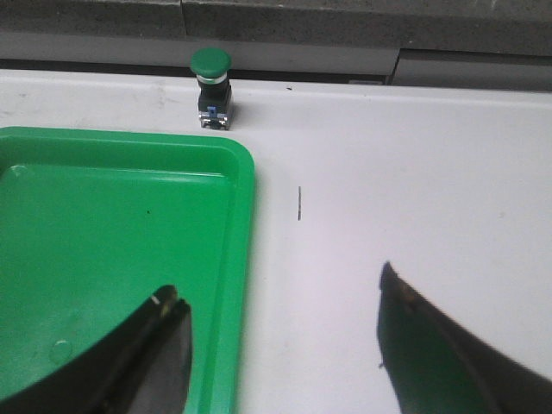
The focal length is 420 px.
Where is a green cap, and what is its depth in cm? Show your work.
Location: (211, 62)
Endpoints: (191, 62), (230, 62)
Size in the image = 230 - 191 = 39 px
Real size ≈ 3.6 cm
Depth = focal length * real size / size in the image = 420 * 3.6 / 39 = 38.8 cm
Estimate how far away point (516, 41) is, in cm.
42.2
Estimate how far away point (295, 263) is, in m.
0.36
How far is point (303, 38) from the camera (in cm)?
43.1
